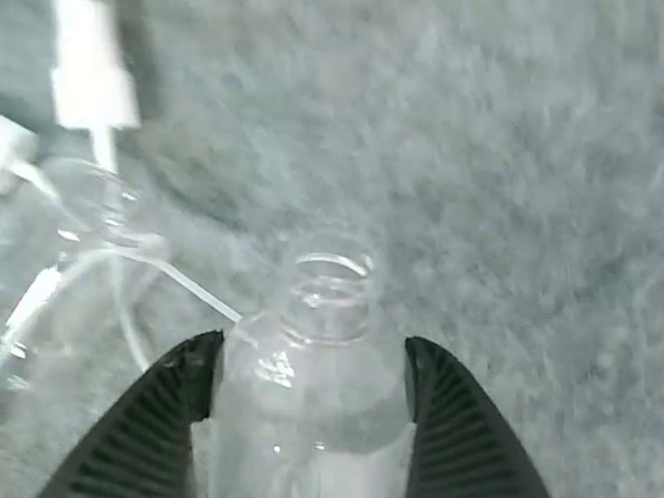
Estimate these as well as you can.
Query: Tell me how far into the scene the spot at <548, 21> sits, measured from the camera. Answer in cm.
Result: 19cm
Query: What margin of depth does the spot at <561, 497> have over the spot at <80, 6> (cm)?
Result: 5cm
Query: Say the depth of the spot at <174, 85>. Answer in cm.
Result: 19cm
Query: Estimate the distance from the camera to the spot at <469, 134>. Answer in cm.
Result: 20cm
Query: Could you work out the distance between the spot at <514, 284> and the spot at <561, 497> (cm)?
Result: 9cm
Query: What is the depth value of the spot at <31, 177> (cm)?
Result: 19cm
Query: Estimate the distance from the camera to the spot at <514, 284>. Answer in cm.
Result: 21cm
